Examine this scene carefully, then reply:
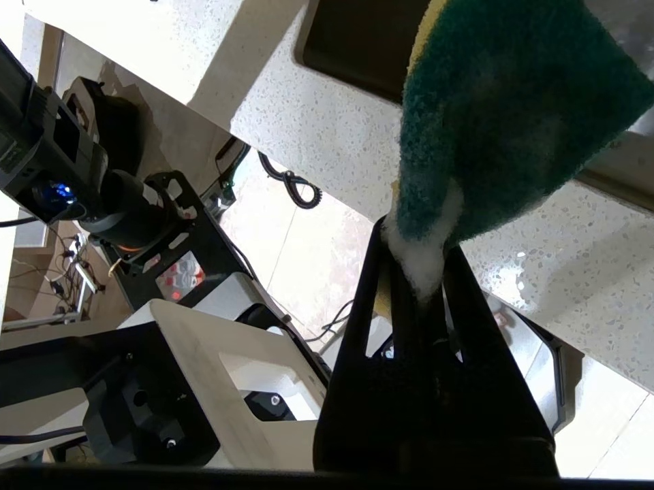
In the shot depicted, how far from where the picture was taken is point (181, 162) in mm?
2126

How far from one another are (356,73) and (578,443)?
1080mm

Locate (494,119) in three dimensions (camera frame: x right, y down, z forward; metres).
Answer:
(0.035, -0.026, 0.088)

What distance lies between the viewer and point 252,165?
181.6 cm

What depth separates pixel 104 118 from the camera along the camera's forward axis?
2.197m

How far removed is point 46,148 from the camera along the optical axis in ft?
1.441

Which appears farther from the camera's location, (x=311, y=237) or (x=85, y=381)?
(x=311, y=237)

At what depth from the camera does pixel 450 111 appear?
0.088 meters

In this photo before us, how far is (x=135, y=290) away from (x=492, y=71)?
61.1 cm

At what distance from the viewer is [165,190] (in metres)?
0.644

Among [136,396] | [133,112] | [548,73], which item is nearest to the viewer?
[548,73]

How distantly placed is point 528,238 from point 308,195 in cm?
133.9

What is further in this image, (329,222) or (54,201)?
(329,222)

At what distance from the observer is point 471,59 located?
0.086 m

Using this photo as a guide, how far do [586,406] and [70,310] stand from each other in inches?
122.99

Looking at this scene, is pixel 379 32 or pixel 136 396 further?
pixel 379 32

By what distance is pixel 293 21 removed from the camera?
459 millimetres

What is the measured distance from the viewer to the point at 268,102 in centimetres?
48.3

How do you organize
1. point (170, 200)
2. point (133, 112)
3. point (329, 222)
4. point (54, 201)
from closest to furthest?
point (54, 201), point (170, 200), point (329, 222), point (133, 112)

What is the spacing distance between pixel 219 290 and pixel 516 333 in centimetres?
70.8

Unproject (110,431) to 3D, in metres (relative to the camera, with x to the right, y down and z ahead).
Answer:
(-0.119, 0.104, 0.253)

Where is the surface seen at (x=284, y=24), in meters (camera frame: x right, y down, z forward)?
(-0.044, -0.231, 0.465)
